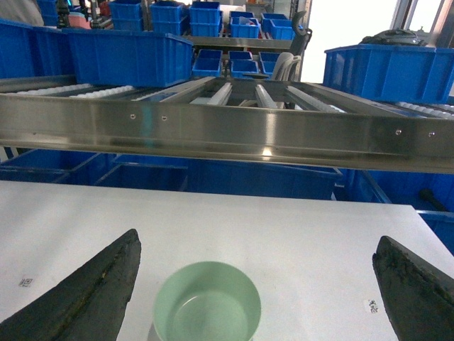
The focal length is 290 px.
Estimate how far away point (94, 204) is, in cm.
53.4
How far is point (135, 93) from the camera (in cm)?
86.9
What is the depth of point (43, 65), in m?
0.895
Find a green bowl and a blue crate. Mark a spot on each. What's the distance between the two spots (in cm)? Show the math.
Green bowl: at (208, 303), depth ≈ 36.8 cm
Blue crate: at (386, 71), depth ≈ 87.4 cm
Difference across the image ≈ 70.2 cm
Depth difference = 87.4 - 36.8 = 50.6 cm
Straight-line distance = √(difference across the image² + depth difference²) = √(70.2² + 50.6²) = 86.5 cm
